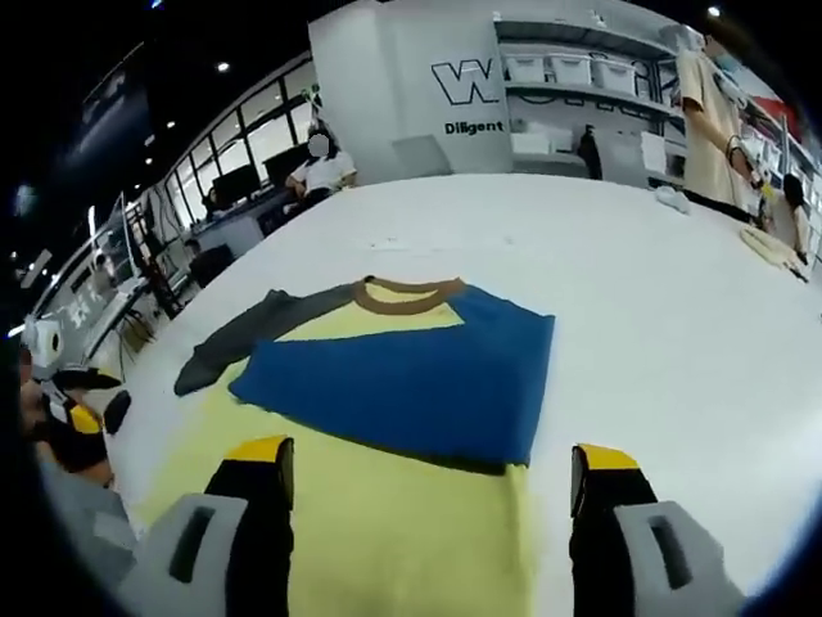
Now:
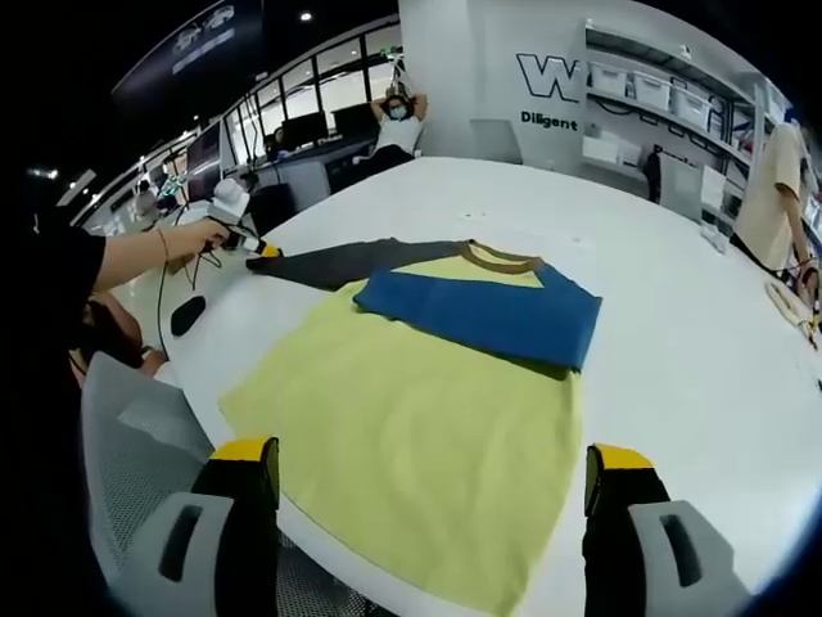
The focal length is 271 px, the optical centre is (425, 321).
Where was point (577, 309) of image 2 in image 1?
[515, 345]
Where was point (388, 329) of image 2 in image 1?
[264, 427]
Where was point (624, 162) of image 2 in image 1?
[557, 150]
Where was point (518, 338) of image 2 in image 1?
[425, 420]
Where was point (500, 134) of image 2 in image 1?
[426, 151]
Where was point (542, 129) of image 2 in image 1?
[468, 137]
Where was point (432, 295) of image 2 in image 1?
[314, 369]
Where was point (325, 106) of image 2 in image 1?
[256, 157]
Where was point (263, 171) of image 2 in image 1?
[202, 235]
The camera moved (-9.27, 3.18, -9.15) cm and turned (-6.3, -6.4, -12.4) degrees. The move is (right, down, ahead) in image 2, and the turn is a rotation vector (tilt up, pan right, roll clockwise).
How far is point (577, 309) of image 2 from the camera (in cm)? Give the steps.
Match in image 1: (515, 345)
Lens distortion: too large to triangulate
Estimated depth ≈ 30.5 cm
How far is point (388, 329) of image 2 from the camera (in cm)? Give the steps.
Match in image 1: (264, 427)
Lens distortion: too large to triangulate
Estimated depth ≈ 31.5 cm
